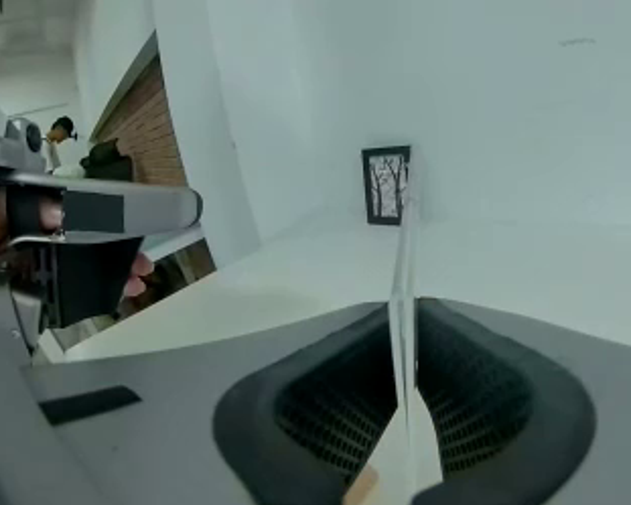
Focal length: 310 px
* **the surface at (447, 213) distance from viewpoint:** 0.52 metres
* **the surface at (471, 27) vs the surface at (319, 147) closest:** The surface at (471, 27)
* **the surface at (325, 244) depth (from camera):** 0.60 metres
* **the surface at (536, 270) camera depth:** 0.33 metres
* **the surface at (489, 23) distance from viewpoint:** 0.30 metres
* **the surface at (583, 92) observed depth:** 0.26 metres
